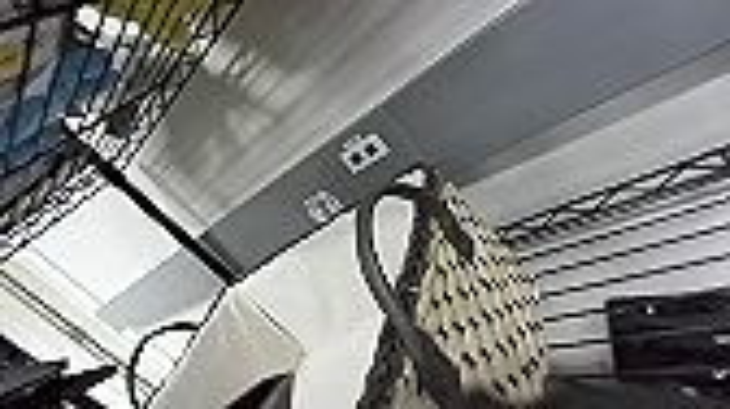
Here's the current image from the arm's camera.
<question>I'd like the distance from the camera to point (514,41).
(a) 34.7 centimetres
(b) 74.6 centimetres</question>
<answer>a</answer>
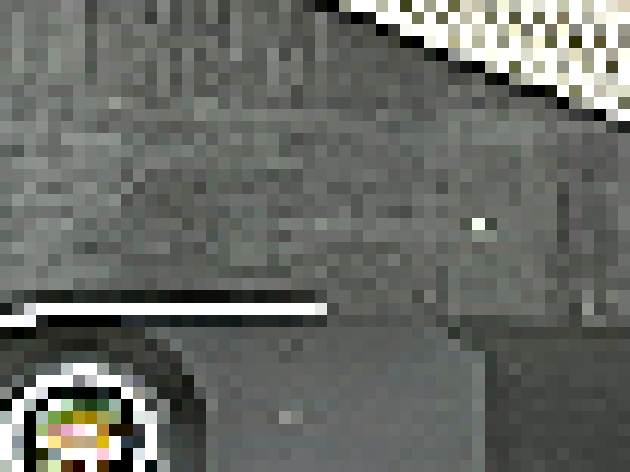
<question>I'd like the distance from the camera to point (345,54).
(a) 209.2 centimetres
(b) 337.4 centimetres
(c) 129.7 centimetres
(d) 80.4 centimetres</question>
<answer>d</answer>
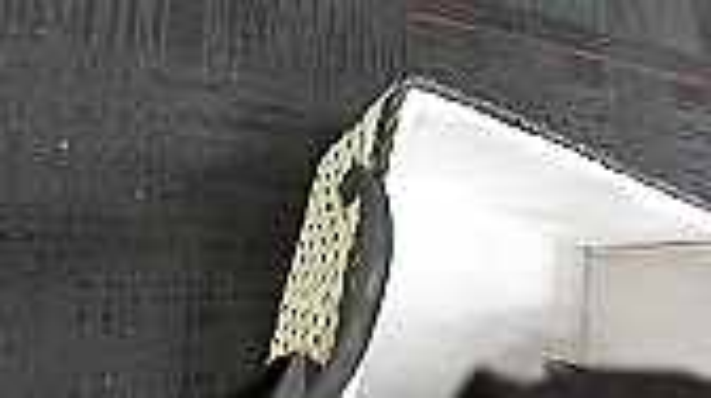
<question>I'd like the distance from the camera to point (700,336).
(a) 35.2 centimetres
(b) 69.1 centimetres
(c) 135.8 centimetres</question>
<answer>a</answer>
